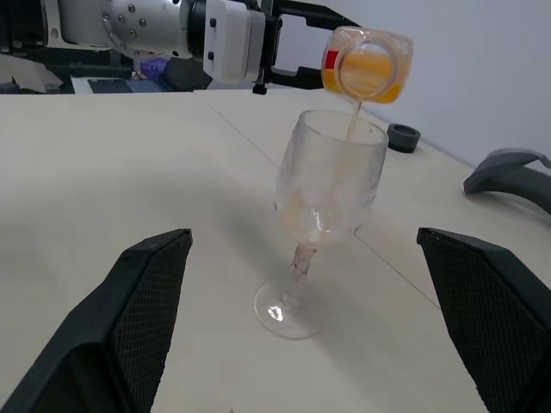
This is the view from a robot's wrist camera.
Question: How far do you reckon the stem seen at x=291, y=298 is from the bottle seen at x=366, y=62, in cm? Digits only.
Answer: 20.9

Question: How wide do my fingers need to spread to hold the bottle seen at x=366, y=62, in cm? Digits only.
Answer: 5.4

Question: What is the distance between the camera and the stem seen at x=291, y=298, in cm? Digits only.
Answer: 31.4

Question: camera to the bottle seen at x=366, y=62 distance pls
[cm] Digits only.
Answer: 20.8

